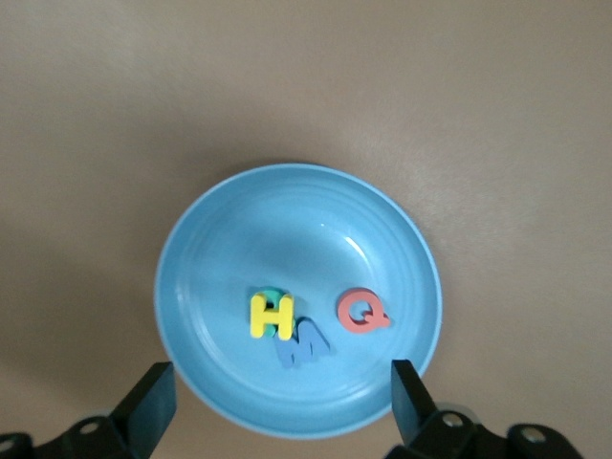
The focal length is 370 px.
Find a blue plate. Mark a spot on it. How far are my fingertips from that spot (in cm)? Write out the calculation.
Where the fingertips would meet: at (283, 365), depth ≈ 16.4 cm
Blue plate: at (304, 229), depth ≈ 26.4 cm
Forward = object depth - fingertip depth = 26.4 - 16.4 = 10.0 cm
Right of the fingertips ≈ 0.8 cm
Down from the fingertips ≈ -6.0 cm
Total distance = √(forward² + right² + down²) = √(10.0² + 0.8² + (-6.0)²) = 11.7 cm
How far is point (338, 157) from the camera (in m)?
0.262
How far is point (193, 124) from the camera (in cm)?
26.6
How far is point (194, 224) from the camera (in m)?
0.255
